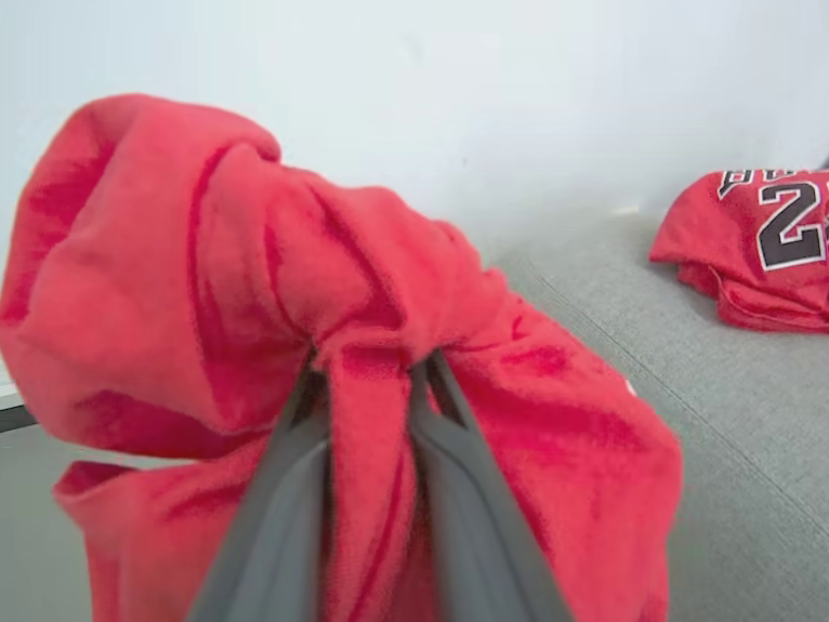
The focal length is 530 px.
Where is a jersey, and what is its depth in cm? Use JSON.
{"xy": [806, 245], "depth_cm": 40.0}
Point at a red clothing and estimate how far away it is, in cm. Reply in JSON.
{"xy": [205, 261], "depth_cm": 9.2}
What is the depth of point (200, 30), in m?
0.450
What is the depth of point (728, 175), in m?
0.467
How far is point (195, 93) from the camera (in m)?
0.481
